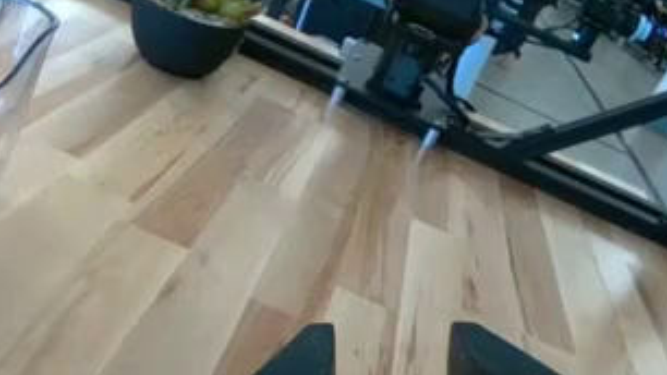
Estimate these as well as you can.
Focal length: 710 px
depth to the potted plant at pixel [179, 14]: 59.0 centimetres
depth to the spot at [367, 70]: 77.3 centimetres
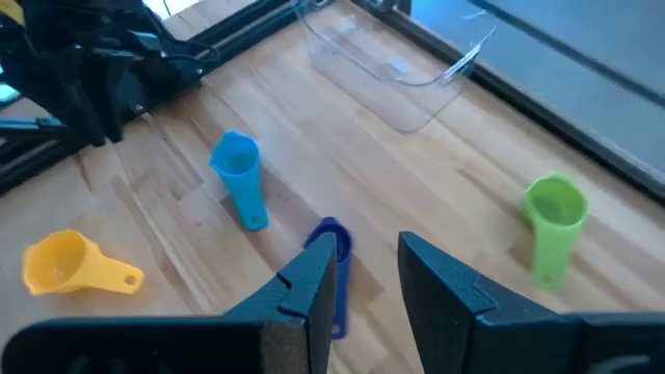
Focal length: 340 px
depth to the spot at [26, 164]: 48.5 centimetres
depth to the spot at [563, 102]: 156.9 centimetres
